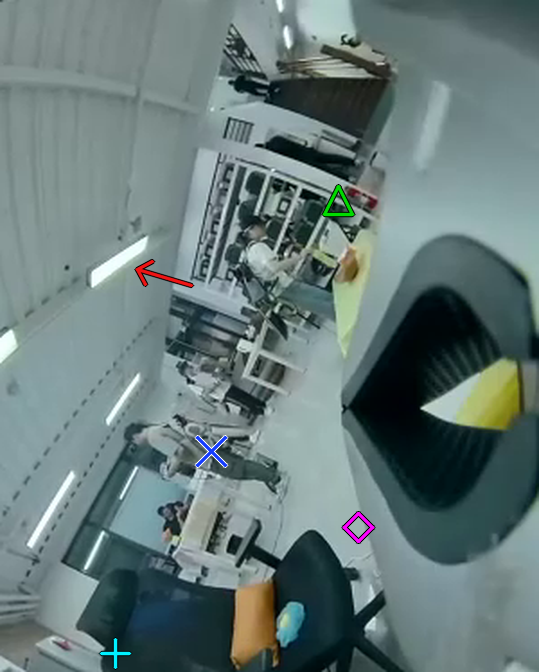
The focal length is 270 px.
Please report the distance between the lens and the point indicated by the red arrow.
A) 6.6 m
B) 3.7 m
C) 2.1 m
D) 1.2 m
B

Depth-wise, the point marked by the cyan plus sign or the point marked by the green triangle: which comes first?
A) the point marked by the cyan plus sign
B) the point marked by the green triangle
A

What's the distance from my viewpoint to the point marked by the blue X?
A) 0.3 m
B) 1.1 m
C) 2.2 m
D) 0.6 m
C

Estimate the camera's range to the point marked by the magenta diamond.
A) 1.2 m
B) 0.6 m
A

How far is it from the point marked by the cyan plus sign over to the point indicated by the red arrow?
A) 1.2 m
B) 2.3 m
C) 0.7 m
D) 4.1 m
D

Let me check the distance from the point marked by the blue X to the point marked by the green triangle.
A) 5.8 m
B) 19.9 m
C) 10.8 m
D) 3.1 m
D

